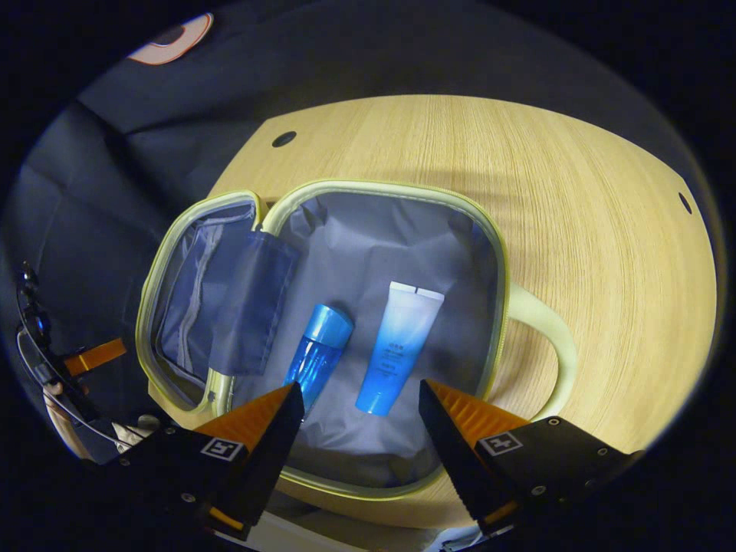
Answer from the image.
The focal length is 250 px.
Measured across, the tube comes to 3.9 centimeters.
